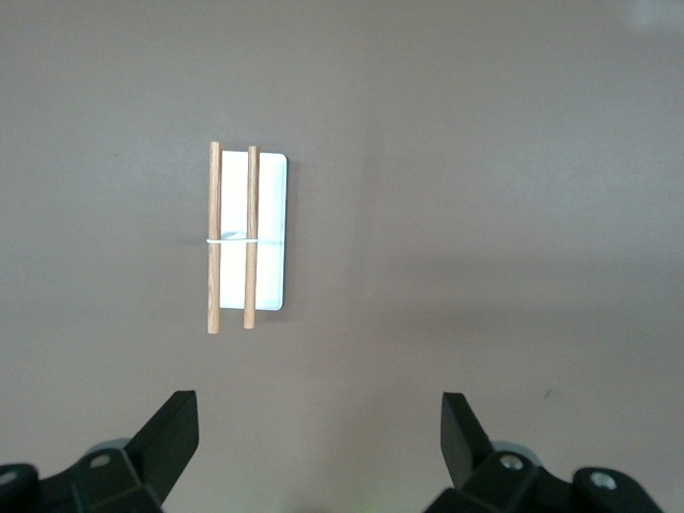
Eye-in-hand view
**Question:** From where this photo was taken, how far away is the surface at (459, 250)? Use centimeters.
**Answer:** Its depth is about 65.6 centimeters.

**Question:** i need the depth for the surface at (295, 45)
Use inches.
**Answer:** Approximately 24.1 inches.

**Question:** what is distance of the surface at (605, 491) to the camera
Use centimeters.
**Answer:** The surface at (605, 491) sits about 9.2 centimeters away.

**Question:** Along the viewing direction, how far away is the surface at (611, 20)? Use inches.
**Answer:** 24.2 inches from the camera.

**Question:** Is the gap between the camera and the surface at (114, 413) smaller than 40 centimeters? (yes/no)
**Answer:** No

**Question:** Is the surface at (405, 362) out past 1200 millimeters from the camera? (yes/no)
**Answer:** No

